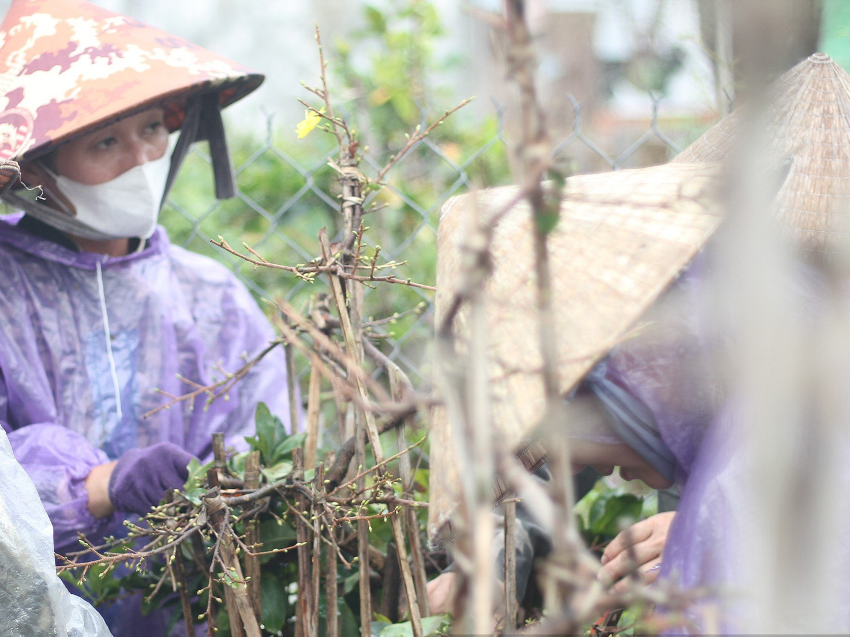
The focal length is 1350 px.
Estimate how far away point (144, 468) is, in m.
1.654
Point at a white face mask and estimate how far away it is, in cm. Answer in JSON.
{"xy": [122, 198], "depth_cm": 186.7}
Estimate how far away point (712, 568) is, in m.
1.165
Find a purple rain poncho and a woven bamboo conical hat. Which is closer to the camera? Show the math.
Purple rain poncho: pixel (73, 384), depth ≈ 186.1 cm
Woven bamboo conical hat: pixel (585, 288), depth ≈ 109.5 cm
Compare the depths: 109.5 < 186.1
Closer: woven bamboo conical hat
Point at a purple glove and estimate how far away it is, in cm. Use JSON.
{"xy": [147, 476], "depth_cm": 165.4}
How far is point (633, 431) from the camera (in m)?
1.243
